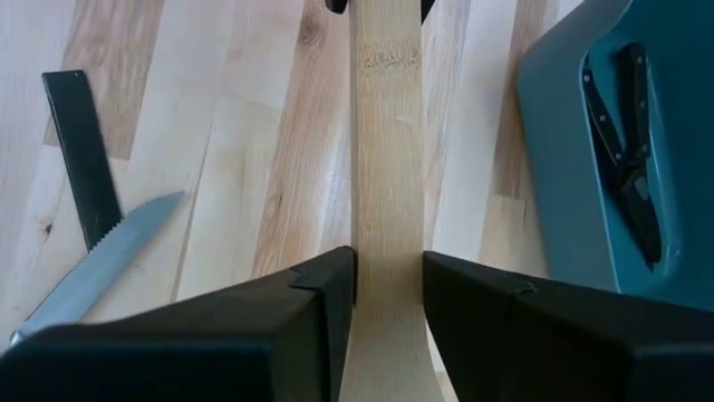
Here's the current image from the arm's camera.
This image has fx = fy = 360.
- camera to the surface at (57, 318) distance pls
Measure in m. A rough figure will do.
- 0.21 metres
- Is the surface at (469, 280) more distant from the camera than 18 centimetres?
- no
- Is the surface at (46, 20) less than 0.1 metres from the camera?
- no
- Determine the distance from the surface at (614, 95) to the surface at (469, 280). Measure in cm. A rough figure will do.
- 35 centimetres
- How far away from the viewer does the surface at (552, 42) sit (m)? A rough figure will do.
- 0.26 metres
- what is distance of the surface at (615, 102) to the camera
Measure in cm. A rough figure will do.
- 33 centimetres
